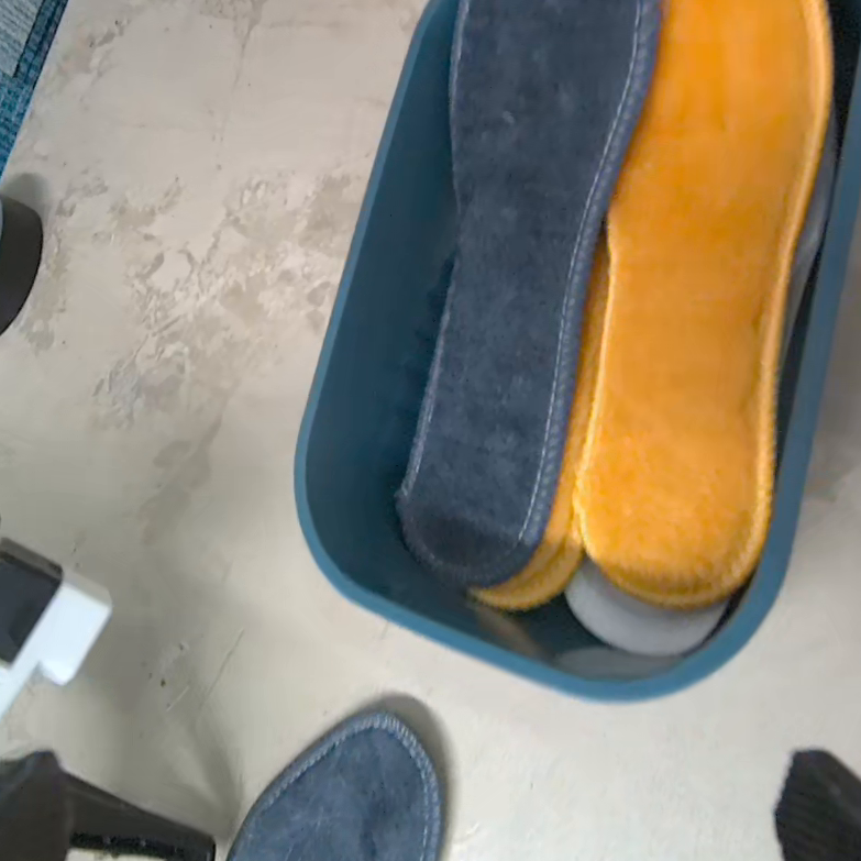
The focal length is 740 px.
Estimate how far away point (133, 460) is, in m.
0.422
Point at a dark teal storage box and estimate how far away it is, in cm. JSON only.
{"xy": [390, 297], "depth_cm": 29.6}
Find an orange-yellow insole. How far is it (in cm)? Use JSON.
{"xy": [676, 472], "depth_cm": 23.9}
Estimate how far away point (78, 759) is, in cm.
38.3
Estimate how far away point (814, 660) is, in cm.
22.9
